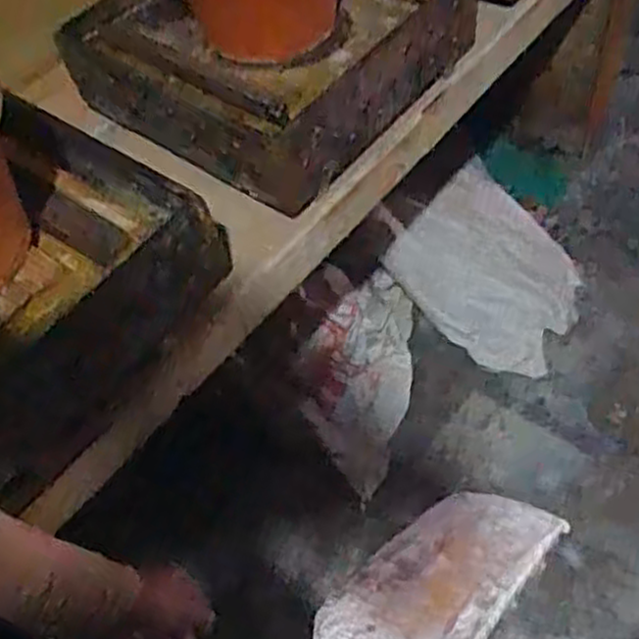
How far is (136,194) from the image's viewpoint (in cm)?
93.2

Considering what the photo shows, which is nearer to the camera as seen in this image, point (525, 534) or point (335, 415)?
point (525, 534)

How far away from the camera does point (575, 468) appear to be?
5.256 ft

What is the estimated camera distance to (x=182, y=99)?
3.586 feet

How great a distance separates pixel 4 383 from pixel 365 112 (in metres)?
0.582

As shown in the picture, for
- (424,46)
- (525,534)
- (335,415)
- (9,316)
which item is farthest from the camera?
(335,415)

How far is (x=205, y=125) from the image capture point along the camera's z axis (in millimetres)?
1058

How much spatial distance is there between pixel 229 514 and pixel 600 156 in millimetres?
1275

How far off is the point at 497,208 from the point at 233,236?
3.135ft

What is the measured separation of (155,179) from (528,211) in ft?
3.869

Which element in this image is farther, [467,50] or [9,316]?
[467,50]

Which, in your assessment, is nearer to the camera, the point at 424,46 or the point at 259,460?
the point at 424,46

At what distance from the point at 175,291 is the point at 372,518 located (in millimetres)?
856

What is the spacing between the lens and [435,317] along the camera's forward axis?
1782 mm

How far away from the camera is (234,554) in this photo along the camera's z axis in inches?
59.09

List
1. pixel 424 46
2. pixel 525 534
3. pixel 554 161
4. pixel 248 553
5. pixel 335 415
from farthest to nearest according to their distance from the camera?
pixel 554 161
pixel 335 415
pixel 248 553
pixel 424 46
pixel 525 534

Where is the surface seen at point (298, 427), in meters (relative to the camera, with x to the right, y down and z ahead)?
(-0.044, 0.226, 1.642)

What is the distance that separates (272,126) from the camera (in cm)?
101.0

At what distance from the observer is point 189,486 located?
1538 millimetres

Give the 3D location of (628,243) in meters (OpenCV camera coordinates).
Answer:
(0.746, -0.183, 1.875)

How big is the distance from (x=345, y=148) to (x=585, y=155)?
44.70 inches

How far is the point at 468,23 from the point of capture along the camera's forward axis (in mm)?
1193

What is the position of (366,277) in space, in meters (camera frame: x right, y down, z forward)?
(0.105, -0.094, 1.766)
